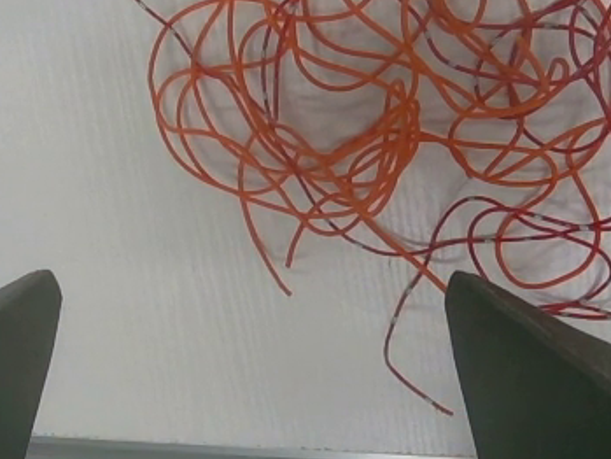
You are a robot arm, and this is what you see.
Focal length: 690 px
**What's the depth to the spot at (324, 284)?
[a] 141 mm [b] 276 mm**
b

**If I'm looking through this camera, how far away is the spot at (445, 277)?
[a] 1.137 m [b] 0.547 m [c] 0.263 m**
c

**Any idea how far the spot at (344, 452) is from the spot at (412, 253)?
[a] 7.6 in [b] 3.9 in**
b

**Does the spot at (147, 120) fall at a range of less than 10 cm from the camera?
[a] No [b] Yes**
a

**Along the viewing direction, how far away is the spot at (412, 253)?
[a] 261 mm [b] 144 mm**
a

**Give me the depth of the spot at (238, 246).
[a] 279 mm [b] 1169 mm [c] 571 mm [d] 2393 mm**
a

